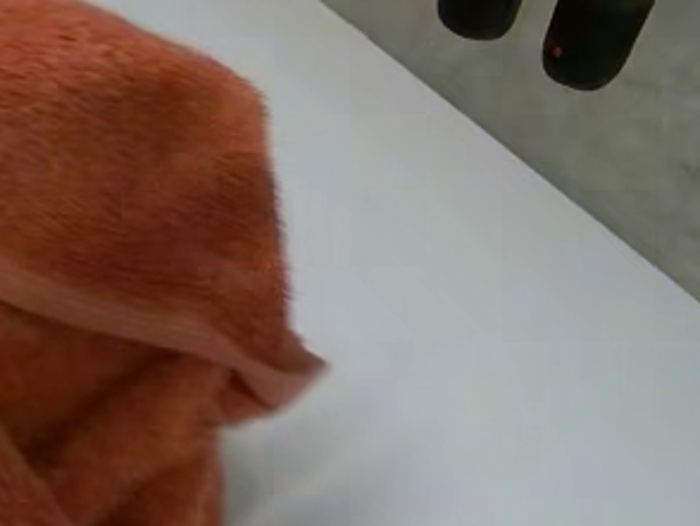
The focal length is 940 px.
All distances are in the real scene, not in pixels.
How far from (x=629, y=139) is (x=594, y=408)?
11.27 inches

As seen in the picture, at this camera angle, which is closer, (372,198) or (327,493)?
(327,493)

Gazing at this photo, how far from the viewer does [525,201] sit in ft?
2.058

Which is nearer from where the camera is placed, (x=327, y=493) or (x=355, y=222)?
(x=327, y=493)

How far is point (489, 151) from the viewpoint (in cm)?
67.2

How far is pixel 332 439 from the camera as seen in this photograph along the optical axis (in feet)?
1.039

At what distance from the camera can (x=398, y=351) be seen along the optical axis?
15.21 inches

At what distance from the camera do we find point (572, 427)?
0.417 metres

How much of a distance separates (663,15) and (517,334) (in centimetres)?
29.8

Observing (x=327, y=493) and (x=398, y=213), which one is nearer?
(x=327, y=493)

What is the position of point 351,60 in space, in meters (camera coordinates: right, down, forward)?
(-0.001, -0.141, 0.670)

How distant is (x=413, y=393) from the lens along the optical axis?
36.8cm

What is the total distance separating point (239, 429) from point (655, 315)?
37.0 cm

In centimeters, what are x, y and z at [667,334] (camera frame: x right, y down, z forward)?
(18.1, 4.2, 58.0)

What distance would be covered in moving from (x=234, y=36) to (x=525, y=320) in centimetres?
24.5

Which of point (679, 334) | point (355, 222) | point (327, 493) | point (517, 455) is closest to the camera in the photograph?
point (327, 493)

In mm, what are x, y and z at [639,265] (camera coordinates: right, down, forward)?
(187, 2, 656)

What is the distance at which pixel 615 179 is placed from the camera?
0.685 m

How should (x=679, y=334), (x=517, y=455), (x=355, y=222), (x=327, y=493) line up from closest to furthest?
(x=327, y=493), (x=517, y=455), (x=355, y=222), (x=679, y=334)

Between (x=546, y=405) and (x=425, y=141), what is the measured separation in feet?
0.780

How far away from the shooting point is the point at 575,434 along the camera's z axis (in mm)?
414

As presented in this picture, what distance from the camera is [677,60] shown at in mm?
654

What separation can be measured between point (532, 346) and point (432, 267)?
5.9 centimetres
